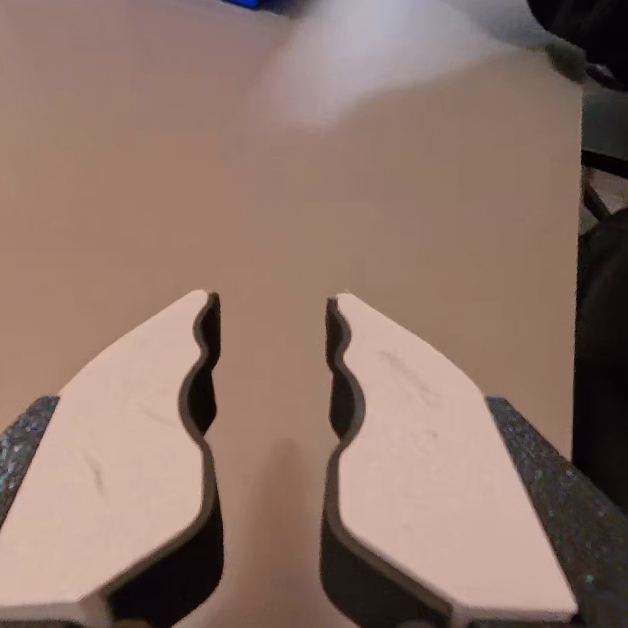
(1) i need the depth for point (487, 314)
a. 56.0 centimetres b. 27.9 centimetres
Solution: b.
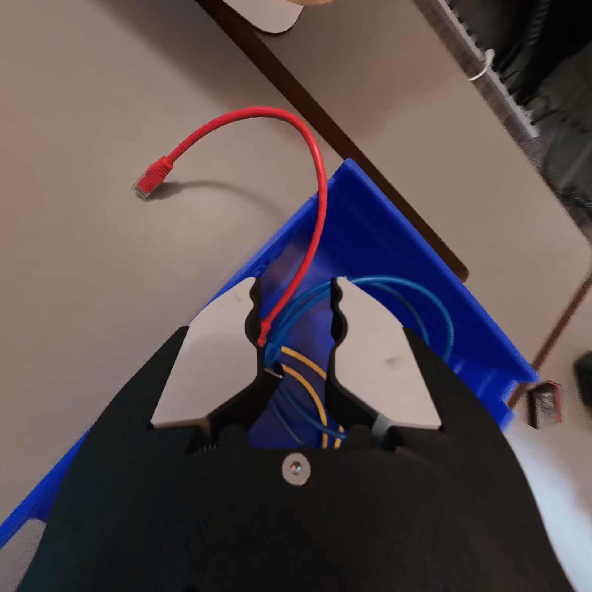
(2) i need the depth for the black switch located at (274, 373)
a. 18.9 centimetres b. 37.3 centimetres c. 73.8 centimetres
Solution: a.
